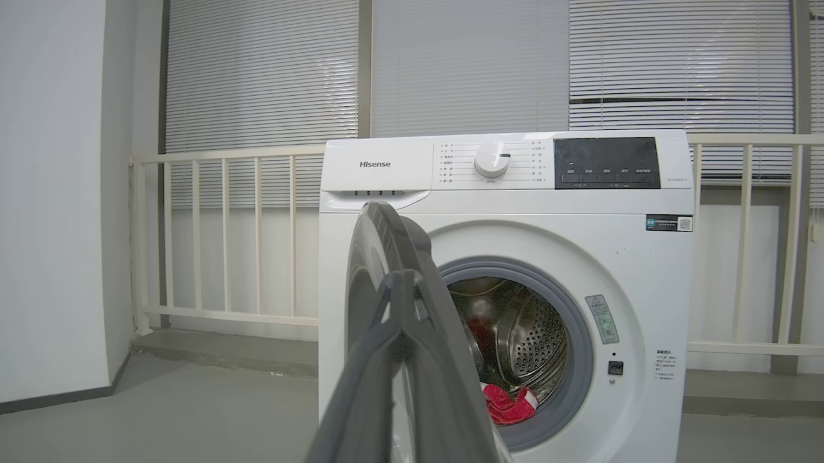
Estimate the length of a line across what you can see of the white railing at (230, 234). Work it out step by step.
Real size ~ 67.8 cm
Opposite edges: (226, 150), (234, 319)
Size in pixels = sqrt((234 - 226)**2 + (319 - 150)**2) = 169 px
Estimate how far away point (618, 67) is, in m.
1.069
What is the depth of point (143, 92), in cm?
131.6
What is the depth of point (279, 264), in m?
1.264
